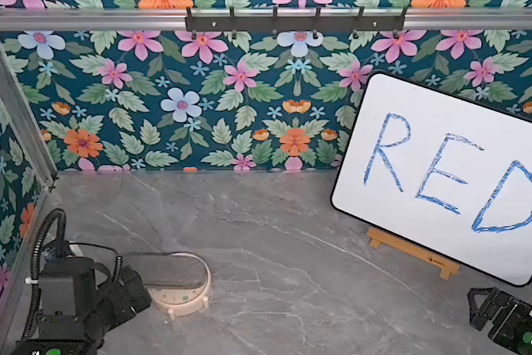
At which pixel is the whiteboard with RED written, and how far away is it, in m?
(489, 191), 0.947 m
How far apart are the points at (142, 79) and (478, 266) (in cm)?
77.0
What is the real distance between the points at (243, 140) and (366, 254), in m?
0.384
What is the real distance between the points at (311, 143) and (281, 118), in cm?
9.5
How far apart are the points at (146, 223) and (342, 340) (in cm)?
49.8
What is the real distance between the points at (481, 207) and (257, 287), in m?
0.455
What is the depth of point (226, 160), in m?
1.246
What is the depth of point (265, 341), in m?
0.962
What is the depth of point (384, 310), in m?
1.004
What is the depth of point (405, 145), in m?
0.978
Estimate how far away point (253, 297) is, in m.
1.020
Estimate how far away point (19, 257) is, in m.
1.139
